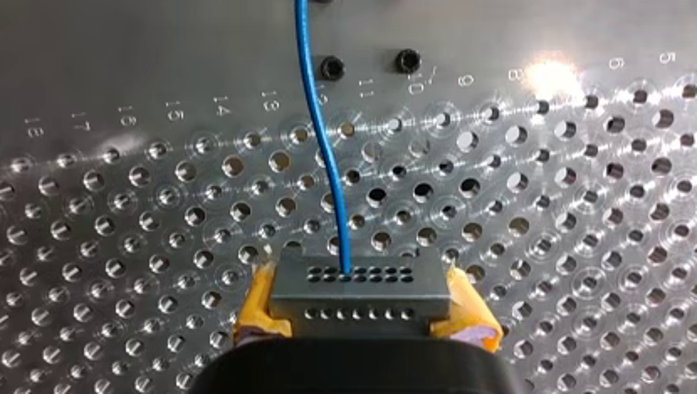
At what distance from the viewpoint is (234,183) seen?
0.716 ft

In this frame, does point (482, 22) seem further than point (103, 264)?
No

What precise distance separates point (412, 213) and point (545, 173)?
2.30 inches

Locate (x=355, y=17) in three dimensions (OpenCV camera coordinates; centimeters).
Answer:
(0.3, -7.1, 20.2)

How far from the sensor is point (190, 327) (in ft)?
0.770

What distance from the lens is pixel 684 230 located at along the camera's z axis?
0.221 metres

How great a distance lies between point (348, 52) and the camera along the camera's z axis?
20.5 centimetres

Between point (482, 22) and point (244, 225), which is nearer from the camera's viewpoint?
point (482, 22)

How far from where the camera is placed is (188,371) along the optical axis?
0.240 metres

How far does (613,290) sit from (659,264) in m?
0.022

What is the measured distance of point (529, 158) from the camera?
21.3cm

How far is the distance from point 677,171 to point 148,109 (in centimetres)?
22.3

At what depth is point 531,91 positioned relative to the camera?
207 millimetres

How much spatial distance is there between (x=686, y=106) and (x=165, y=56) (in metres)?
0.212

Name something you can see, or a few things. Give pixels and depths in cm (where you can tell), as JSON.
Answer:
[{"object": "blue cable", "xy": [319, 139]}, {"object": "perforated table", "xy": [583, 248], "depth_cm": 22.2}, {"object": "connector", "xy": [358, 287]}]

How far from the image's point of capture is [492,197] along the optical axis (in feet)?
0.714

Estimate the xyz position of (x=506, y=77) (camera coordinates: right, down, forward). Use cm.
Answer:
(6.4, -4.8, 20.6)
